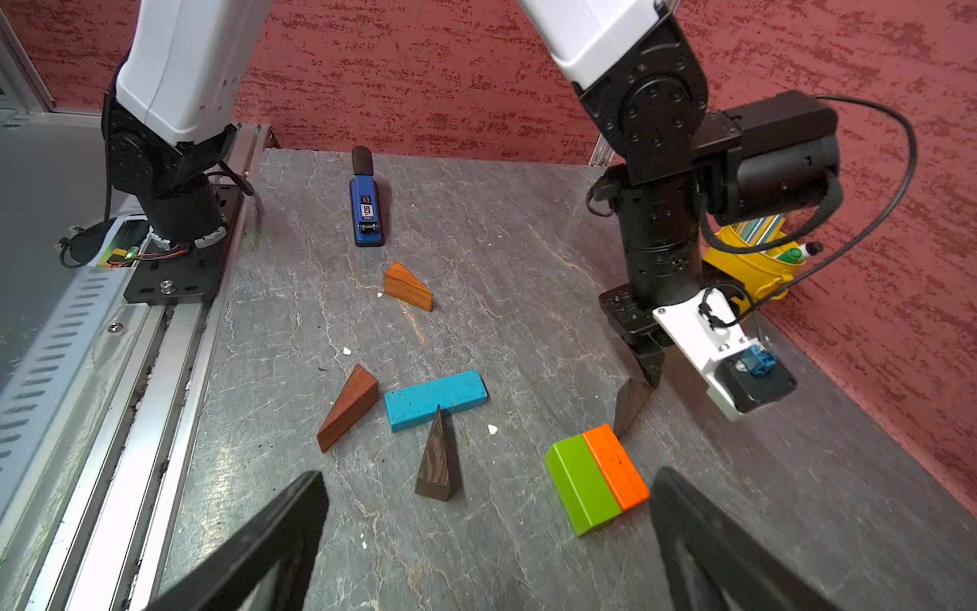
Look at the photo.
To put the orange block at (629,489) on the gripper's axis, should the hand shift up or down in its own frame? Down
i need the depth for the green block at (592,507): Approx. 259 millimetres
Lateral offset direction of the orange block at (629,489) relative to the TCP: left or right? Right
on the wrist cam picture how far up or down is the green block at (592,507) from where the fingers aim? Down 159 millimetres
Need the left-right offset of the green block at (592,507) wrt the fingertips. Right 81 millimetres
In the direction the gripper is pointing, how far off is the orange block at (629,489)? Approx. 120 millimetres
